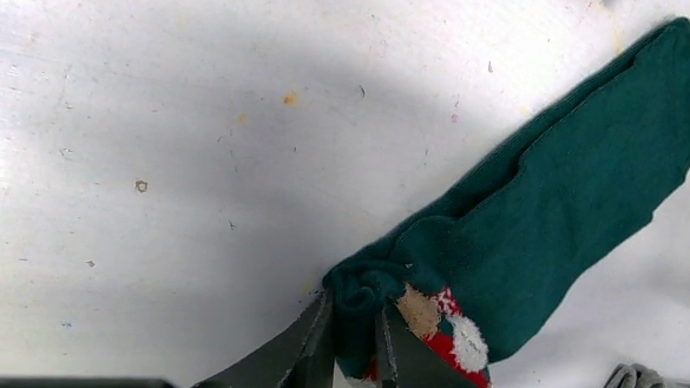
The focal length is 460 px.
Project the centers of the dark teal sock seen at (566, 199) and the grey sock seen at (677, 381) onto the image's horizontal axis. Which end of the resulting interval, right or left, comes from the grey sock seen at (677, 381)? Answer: Right
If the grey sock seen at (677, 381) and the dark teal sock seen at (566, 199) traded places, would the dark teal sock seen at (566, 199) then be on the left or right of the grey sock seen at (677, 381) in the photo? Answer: Right
